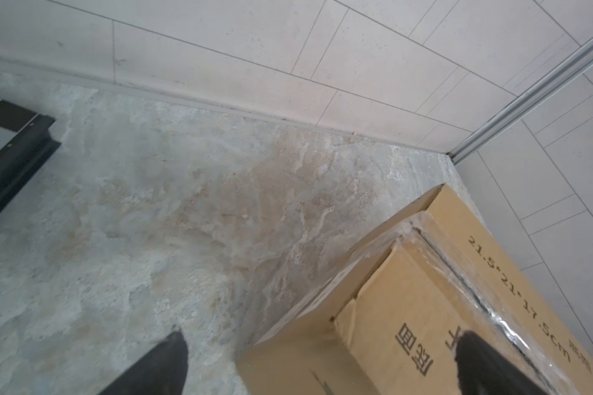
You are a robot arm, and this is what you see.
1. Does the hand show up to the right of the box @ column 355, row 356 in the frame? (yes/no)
No.
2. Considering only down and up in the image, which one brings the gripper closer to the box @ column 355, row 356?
Down.
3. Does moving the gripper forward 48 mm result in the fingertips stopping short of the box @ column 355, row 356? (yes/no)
No.
